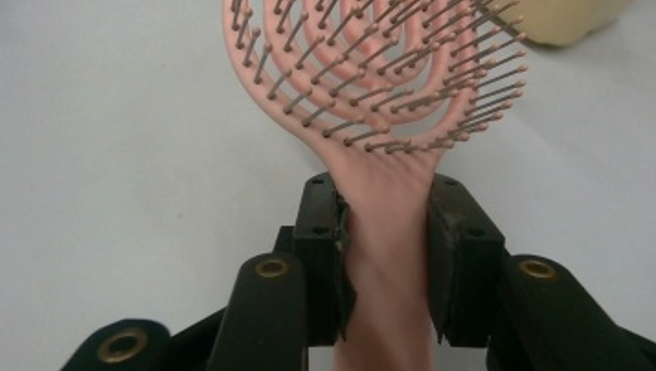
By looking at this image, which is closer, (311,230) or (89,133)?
(311,230)

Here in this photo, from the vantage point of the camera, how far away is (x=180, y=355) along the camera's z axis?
0.064 m

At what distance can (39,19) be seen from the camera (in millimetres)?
224

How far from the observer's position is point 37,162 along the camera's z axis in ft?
0.585

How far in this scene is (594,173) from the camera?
0.599ft

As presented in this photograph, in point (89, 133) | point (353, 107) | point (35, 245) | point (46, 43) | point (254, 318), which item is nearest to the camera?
point (254, 318)

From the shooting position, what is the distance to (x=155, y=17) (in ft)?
0.745

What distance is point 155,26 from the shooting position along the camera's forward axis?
0.732ft

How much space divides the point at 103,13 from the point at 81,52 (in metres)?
0.031

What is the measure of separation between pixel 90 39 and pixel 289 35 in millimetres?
187

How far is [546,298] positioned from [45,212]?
0.184m

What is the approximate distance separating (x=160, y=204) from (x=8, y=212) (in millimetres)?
61

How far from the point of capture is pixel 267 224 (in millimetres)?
166

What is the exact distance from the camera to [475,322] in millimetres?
75

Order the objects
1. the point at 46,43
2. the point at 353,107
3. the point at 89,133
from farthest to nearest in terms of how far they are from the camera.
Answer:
the point at 46,43
the point at 89,133
the point at 353,107

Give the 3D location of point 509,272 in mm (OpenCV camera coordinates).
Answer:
(32, 15, 68)

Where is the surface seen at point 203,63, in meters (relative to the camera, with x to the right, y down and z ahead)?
(-0.065, -0.064, 0.211)

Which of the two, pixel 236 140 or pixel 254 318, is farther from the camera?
pixel 236 140

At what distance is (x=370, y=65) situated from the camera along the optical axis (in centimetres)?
8.2

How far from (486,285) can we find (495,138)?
136 millimetres

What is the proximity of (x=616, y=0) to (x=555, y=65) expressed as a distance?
0.136 ft

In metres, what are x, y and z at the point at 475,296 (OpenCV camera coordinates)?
(0.028, 0.021, 0.074)

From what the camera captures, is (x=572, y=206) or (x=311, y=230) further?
(x=572, y=206)
